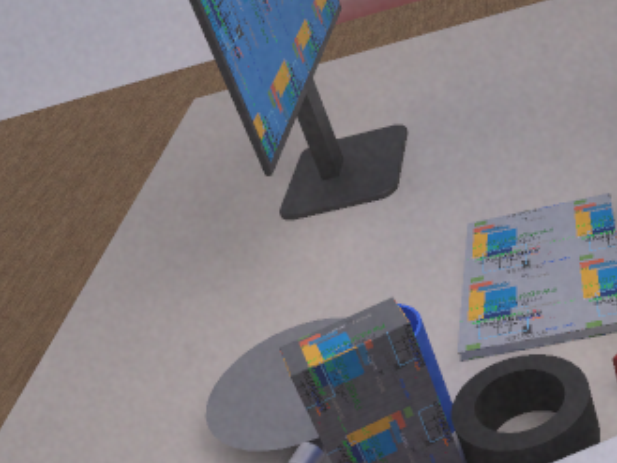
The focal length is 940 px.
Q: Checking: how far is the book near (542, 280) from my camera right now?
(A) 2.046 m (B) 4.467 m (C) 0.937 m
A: (C)
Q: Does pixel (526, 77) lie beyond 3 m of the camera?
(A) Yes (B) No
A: (B)
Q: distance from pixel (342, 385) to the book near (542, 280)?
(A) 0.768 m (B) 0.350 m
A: (B)
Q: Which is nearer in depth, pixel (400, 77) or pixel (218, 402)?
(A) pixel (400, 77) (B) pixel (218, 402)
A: (B)
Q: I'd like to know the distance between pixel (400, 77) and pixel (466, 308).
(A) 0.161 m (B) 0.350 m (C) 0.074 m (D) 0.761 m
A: (D)
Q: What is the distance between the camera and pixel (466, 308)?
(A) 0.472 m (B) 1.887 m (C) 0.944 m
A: (C)
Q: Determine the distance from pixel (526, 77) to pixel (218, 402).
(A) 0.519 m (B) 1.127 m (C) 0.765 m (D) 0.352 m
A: (C)
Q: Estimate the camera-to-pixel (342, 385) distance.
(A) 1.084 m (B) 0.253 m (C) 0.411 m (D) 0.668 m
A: (D)
